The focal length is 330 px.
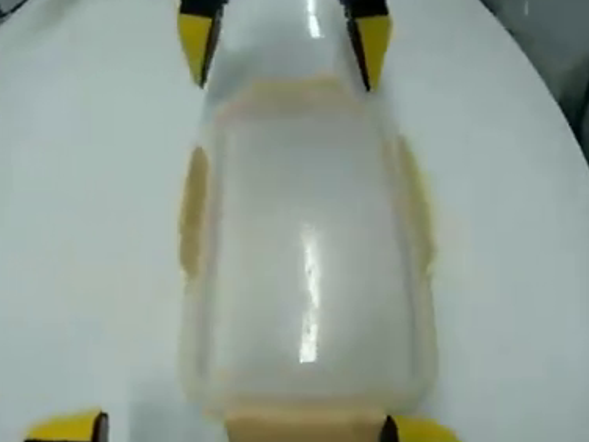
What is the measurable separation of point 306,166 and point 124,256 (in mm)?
110

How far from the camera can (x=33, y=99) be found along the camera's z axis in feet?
0.881

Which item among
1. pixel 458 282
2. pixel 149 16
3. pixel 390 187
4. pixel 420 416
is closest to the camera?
pixel 420 416

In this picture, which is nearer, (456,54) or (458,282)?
(458,282)

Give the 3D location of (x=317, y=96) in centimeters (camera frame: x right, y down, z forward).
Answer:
(1.7, -8.2, 20.6)

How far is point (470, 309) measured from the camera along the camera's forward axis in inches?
5.37

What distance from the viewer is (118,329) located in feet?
0.466

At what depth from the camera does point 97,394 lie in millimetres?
126

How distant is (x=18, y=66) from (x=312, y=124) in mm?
502

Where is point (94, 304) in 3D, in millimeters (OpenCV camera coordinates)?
(-106, 43, 149)

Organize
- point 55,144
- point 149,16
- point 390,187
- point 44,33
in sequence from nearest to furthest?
point 390,187 → point 55,144 → point 149,16 → point 44,33

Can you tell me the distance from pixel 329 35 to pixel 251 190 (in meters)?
0.165

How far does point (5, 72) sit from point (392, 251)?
614mm

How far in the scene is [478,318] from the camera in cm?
13.4

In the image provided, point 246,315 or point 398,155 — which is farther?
point 398,155

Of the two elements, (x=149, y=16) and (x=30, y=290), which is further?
(x=149, y=16)

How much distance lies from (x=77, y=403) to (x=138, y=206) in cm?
11.7

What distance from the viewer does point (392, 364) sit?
128 millimetres

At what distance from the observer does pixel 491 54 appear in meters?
0.231

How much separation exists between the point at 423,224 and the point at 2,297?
0.267m

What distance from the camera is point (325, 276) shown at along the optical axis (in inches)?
5.87

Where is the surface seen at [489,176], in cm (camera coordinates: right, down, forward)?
(11.6, -2.9, 17.0)

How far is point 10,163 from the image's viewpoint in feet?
0.720
